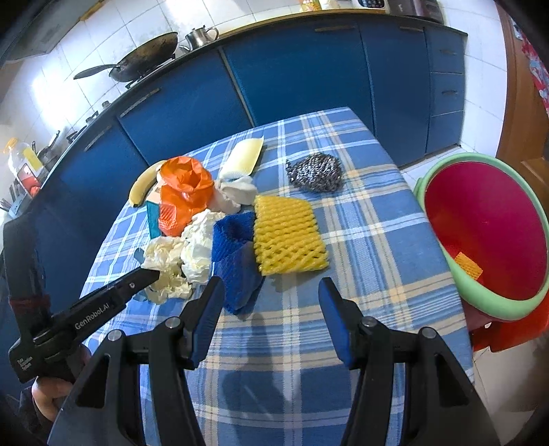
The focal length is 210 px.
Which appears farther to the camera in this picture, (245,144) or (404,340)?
(245,144)

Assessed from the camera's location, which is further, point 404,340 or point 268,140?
point 268,140

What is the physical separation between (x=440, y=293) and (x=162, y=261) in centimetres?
25.2

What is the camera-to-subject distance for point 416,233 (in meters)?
0.160

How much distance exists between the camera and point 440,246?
0.144m

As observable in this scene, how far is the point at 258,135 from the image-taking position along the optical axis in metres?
0.386

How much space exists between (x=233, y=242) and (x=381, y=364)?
0.420ft

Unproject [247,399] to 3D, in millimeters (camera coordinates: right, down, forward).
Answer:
(-20, 129, 119)

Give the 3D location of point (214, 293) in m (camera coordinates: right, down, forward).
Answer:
(-0.031, 0.035, 0.104)

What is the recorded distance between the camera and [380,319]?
129 mm

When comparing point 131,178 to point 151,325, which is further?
point 131,178

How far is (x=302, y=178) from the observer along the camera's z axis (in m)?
0.218

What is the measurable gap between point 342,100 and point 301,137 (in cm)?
45.9

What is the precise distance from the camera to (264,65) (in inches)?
19.14

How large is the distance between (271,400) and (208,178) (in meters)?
0.211

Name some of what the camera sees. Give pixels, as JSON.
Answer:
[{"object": "yellow foam net", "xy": [288, 241]}, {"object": "yellow scrap", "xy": [468, 264]}]

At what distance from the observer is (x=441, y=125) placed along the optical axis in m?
0.757

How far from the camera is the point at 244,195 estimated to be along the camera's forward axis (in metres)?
0.236
